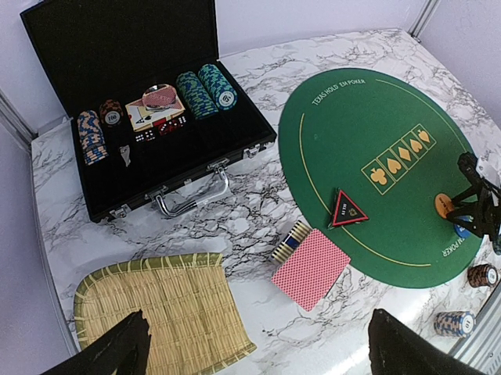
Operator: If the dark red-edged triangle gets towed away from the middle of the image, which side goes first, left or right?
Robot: right
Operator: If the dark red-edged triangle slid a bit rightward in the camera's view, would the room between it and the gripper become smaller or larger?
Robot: larger
